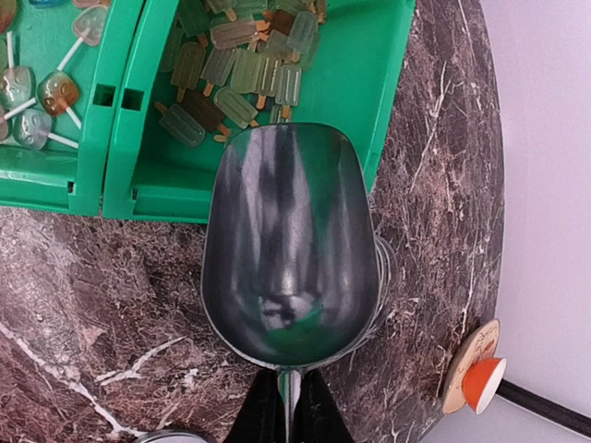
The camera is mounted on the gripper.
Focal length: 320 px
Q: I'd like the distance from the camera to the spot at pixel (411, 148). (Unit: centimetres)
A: 29.1 centimetres
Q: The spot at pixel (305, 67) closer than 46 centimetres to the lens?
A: yes
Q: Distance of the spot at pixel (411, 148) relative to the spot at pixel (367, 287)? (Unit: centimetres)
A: 23.9 centimetres
